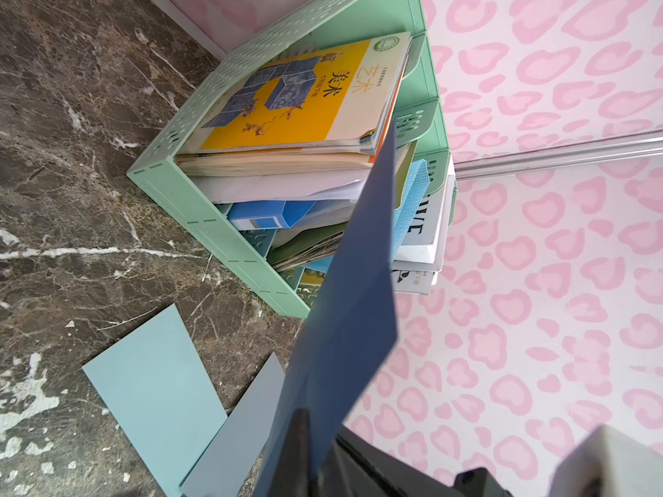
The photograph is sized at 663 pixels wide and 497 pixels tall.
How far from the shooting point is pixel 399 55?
333mm

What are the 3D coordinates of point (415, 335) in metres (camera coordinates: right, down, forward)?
(0.205, 0.203, 0.754)

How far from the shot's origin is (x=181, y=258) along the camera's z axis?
38.3 cm

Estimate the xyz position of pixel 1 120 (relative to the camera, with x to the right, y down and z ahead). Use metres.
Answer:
(-0.287, -0.105, 0.242)

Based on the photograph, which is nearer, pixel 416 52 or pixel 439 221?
pixel 416 52

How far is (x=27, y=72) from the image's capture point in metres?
0.256

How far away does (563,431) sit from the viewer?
0.591 metres

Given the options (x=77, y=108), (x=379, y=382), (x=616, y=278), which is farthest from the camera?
(x=379, y=382)

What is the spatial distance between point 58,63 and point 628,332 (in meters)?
0.905

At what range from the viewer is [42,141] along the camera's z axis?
0.265m

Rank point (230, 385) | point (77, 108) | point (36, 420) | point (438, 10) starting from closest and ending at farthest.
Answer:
point (36, 420) < point (77, 108) < point (438, 10) < point (230, 385)

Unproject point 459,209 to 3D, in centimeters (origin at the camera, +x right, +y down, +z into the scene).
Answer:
(30.9, -8.9, 75.7)

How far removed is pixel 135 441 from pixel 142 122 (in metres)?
0.352

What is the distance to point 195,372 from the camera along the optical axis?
0.394 meters

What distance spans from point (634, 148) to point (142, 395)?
88.2 cm

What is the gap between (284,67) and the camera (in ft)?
1.336

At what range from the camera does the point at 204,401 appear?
40.6 cm

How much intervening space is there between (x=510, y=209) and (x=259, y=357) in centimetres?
61.3

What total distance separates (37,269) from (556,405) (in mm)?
829

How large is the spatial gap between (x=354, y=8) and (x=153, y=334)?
0.437 metres

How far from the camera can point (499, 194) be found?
0.719 metres

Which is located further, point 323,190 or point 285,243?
point 285,243

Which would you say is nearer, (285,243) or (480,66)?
(285,243)
